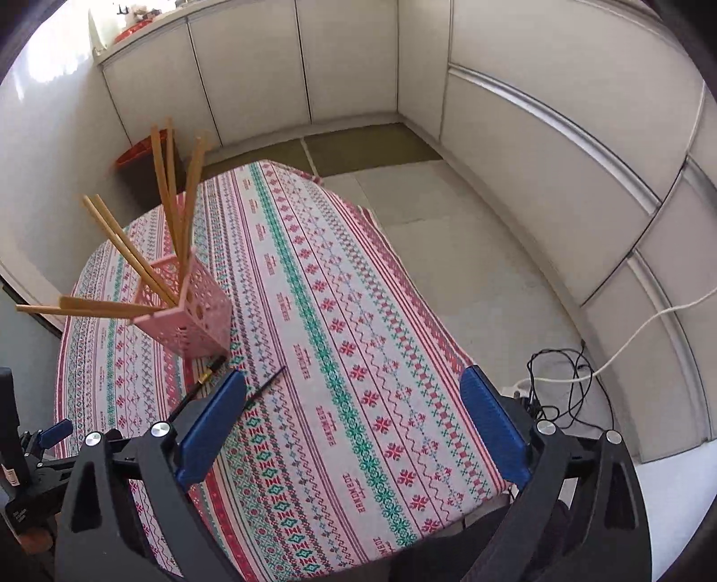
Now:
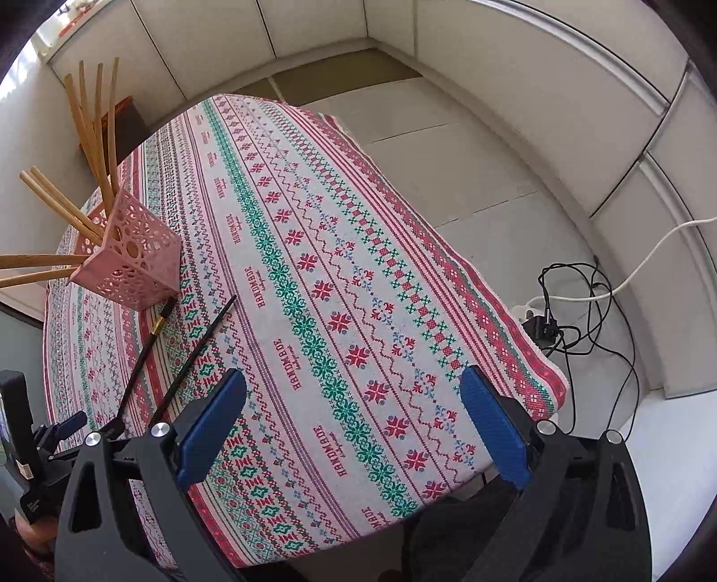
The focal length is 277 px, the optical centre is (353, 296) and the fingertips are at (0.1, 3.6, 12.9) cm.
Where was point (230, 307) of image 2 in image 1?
[279, 375]
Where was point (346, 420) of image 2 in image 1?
[369, 471]
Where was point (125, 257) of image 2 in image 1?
[194, 318]
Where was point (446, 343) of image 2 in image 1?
[448, 419]
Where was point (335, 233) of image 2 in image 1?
[371, 328]
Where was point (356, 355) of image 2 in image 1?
[381, 424]
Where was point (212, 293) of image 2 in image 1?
[262, 359]
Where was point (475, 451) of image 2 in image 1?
[464, 498]
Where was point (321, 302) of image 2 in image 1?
[357, 382]
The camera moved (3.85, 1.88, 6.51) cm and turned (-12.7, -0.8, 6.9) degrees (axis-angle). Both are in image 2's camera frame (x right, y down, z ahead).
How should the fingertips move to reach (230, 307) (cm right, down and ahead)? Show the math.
Match in image 1: (279, 375)
Lens distortion: too large to triangulate
Depth ~ 21.9 cm
Right of the camera ~ -10.5 cm
Down from the camera ~ 1.0 cm
Offset = (right, down, depth) - fingertips = (-10.5, 1.0, 21.9) - (0.1, 3.6, 12.9) = (-10.6, -2.6, 9.0) cm
Between the fingers? no
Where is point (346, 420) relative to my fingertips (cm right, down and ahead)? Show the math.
Match in image 1: (369, 471)
Lens distortion: too large to triangulate
Depth ~ 17.8 cm
Right of the camera ~ -0.5 cm
Down from the camera ~ 8.6 cm
Offset = (right, down, depth) - fingertips = (-0.5, 8.6, 17.8) - (0.1, 3.6, 12.9) = (-0.6, 5.0, 4.9) cm
Between the fingers? no
